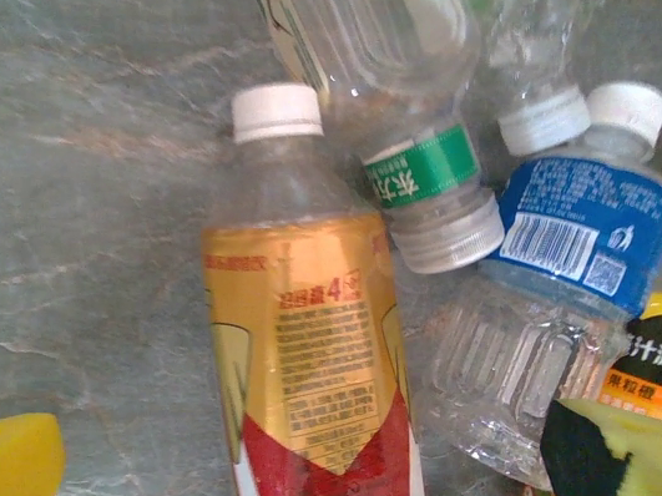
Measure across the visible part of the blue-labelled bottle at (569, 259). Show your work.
Actual size ≈ 16.0 cm
Edge pixels: (475, 458), (651, 89)
Apparent size = √((651 - 475)² + (458 - 89)²) = 409 px
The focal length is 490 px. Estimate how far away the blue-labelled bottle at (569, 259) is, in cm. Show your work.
Distance from the camera = focal length · actual size / apparent size = 490 · 16.0 / 409 = 19.2 cm
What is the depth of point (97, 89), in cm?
18.5
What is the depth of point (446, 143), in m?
0.170
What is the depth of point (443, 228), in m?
0.175
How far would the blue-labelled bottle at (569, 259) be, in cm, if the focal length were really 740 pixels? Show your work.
Distance from the camera = focal length · actual size / apparent size = 740 · 16.0 / 409 = 28.9 cm
